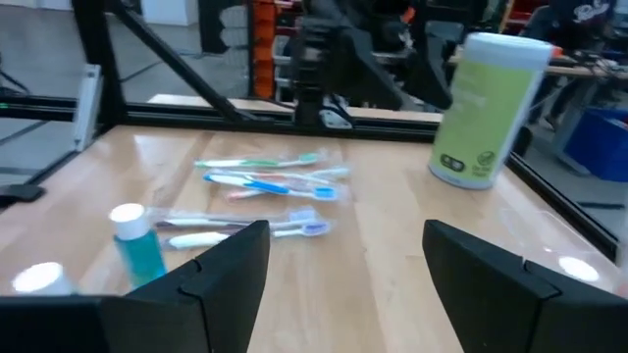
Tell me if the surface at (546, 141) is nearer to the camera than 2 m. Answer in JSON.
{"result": false}
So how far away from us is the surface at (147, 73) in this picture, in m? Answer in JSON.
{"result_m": 3.31}
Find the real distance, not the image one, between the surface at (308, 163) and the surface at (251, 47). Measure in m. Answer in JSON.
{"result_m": 2.22}
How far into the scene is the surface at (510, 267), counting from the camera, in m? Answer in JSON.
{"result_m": 0.07}
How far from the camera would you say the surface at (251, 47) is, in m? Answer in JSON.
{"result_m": 2.44}
